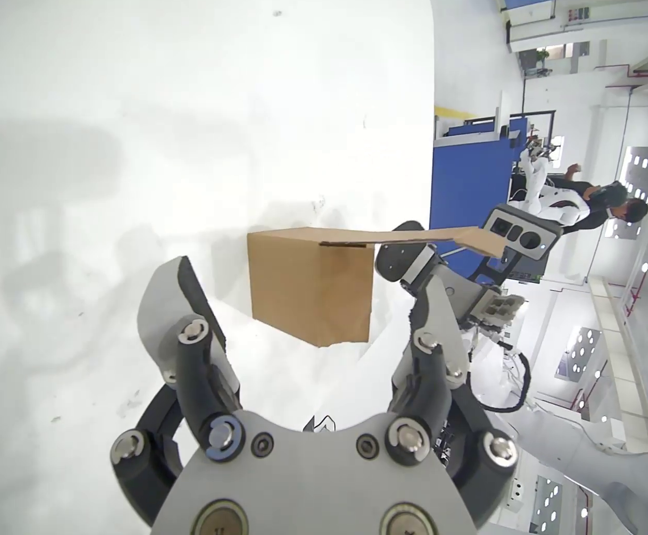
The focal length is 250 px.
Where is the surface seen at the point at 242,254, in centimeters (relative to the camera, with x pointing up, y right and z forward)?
(1.1, -7.0, 21.1)

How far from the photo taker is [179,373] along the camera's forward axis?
6.7cm

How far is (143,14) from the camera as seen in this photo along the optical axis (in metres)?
0.13

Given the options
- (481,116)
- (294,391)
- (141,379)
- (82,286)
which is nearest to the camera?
(82,286)

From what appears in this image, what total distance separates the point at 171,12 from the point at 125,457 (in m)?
0.23

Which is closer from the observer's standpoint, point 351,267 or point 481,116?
point 351,267

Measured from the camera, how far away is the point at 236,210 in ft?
0.65

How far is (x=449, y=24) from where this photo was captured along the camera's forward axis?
247.0 cm

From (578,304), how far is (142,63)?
7.82 meters

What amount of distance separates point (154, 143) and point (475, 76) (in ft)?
15.39

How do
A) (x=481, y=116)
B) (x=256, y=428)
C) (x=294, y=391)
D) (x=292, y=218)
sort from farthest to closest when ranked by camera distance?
(x=481, y=116) → (x=294, y=391) → (x=292, y=218) → (x=256, y=428)

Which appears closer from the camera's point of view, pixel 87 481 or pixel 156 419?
pixel 156 419

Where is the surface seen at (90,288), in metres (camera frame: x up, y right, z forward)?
(-0.012, -0.133, 0.130)

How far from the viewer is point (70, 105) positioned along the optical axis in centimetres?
11.1

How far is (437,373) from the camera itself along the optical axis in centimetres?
7.7

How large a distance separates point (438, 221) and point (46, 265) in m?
1.20

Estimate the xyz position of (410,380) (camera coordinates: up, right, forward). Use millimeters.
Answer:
(-37, 28, 80)

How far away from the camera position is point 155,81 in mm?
140

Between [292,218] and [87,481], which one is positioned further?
[292,218]

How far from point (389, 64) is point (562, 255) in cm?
748.2

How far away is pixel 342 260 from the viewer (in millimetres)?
174

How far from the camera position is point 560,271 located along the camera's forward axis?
565.4 cm

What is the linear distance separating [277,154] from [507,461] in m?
0.24
